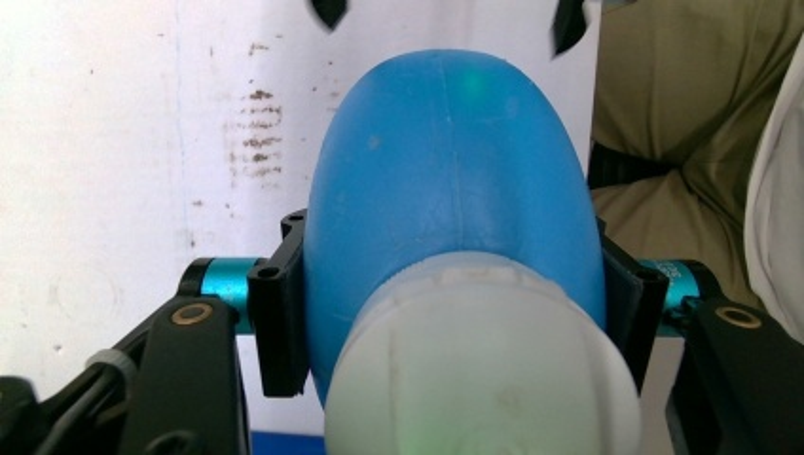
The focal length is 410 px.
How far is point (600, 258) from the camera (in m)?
0.09
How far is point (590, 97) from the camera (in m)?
0.29
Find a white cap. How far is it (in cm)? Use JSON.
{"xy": [480, 370], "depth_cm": 5.6}
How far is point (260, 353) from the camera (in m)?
0.09
